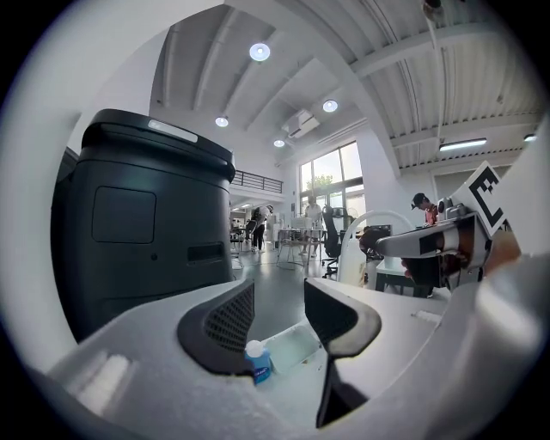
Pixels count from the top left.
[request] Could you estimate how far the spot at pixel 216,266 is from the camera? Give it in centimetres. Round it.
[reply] 38 centimetres.
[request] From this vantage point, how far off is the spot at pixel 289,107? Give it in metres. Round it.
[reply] 4.27 metres.
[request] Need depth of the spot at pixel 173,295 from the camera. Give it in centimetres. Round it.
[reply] 26 centimetres.
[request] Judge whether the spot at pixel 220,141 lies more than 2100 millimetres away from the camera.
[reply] Yes.
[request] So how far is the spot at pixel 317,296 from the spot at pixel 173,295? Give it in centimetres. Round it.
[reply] 38 centimetres.
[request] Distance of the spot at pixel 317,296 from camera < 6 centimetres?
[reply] No.
